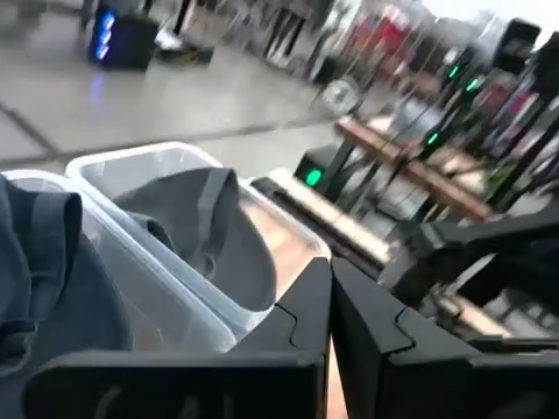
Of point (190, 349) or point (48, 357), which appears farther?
point (190, 349)

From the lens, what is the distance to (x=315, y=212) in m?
0.838

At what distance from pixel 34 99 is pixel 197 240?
8.303ft

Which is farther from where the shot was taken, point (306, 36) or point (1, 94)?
point (306, 36)

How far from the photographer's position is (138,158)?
1.485ft

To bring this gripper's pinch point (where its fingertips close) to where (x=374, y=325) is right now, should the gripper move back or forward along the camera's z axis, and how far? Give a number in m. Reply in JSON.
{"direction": "back", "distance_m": 0.042}

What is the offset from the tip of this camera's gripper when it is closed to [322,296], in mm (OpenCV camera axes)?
(-7, -2, -30)

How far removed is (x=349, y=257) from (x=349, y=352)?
66.8cm

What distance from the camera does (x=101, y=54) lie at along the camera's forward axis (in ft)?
10.007

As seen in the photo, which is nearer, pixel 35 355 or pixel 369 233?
pixel 35 355

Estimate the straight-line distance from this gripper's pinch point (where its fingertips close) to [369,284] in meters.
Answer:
0.024

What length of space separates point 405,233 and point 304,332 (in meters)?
0.711

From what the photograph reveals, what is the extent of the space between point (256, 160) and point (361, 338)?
2816mm

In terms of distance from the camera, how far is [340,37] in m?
4.162

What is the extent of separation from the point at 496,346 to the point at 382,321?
675mm

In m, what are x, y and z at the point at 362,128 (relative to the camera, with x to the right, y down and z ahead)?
(0.380, -0.368, 1.703)

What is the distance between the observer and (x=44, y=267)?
26.6cm

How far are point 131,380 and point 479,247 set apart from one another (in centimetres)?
70.8

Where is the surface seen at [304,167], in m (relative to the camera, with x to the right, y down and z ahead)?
(0.152, -0.253, 2.250)

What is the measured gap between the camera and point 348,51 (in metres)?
4.198

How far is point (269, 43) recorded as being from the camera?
173.63 inches

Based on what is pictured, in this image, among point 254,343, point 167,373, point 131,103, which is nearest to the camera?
point 167,373

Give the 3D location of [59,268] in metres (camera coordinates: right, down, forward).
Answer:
(-0.154, 0.041, 0.271)

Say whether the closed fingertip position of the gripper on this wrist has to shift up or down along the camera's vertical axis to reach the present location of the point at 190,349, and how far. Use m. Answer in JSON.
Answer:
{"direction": "down", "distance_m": 0.097}

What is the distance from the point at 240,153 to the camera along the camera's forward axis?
9.321ft

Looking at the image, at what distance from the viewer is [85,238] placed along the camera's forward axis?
302 mm

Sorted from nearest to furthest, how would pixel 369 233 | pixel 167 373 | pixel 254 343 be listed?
pixel 167 373, pixel 254 343, pixel 369 233
